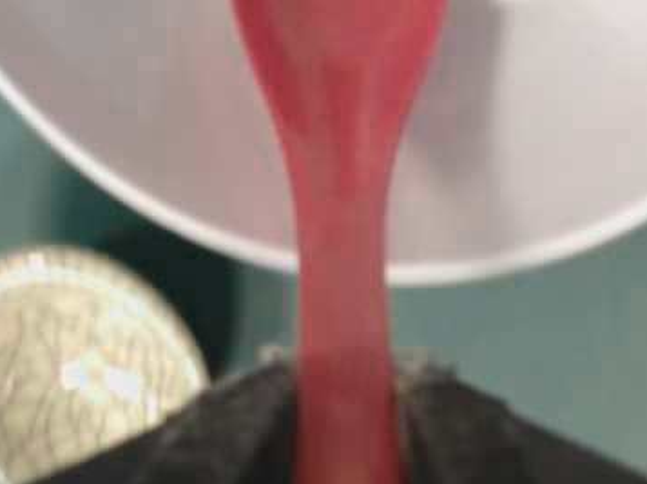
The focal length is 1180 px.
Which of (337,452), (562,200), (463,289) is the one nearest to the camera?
(337,452)

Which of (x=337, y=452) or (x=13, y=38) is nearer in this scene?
(x=337, y=452)

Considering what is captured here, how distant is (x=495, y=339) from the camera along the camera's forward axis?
27.5cm

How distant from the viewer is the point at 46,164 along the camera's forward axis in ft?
0.908

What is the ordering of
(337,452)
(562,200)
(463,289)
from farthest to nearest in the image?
(463,289) > (562,200) > (337,452)

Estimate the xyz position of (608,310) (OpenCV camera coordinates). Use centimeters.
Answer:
(6.5, 1.6, 26.6)

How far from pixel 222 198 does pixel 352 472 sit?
0.248 ft

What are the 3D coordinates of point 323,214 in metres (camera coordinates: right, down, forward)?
(0.000, -0.004, 0.159)

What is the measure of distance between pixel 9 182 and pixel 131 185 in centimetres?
9.3

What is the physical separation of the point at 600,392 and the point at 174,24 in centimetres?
13.2

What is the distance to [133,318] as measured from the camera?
0.277 meters

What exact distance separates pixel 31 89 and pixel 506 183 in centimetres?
8.0

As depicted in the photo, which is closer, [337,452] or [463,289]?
[337,452]

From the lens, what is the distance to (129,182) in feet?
0.650

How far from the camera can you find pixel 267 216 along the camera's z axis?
0.667ft

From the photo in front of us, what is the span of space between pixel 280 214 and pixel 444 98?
0.039m

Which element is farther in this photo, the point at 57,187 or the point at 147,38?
the point at 57,187

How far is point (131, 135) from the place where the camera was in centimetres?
20.3

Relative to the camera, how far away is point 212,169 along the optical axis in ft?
0.676

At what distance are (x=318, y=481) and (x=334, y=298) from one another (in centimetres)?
2.6

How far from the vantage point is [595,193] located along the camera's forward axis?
19.1cm

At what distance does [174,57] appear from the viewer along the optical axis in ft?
0.702

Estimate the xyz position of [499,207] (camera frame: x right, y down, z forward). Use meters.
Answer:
(0.030, -0.006, 0.200)
